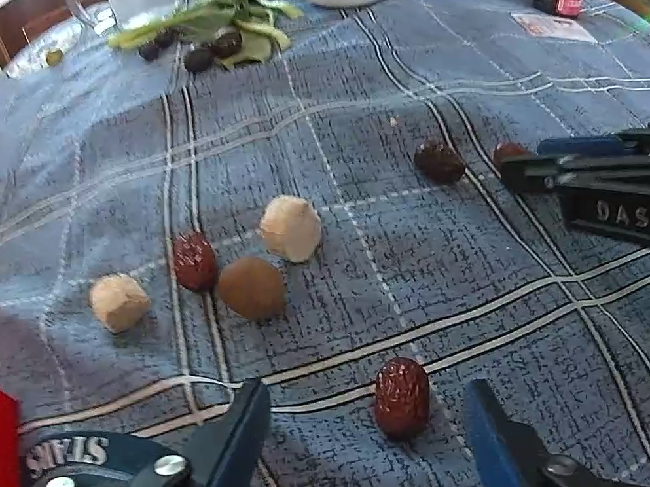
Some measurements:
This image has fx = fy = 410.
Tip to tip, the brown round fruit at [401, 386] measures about 2.8 cm.
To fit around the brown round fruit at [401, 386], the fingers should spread 1.8 cm.
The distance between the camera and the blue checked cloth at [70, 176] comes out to 20.5 cm.
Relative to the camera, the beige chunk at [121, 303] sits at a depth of 14.1 cm.
